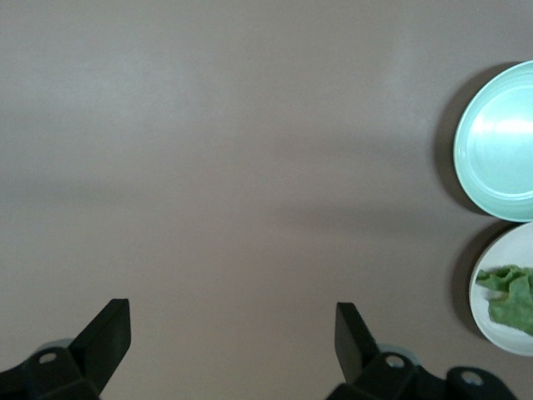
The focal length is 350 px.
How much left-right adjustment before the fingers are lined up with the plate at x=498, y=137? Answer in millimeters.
right by 320

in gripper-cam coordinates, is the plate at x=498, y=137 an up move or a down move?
up

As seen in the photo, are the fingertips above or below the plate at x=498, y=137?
below

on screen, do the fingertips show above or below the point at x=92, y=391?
above

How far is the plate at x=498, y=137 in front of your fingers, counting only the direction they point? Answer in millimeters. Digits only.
288

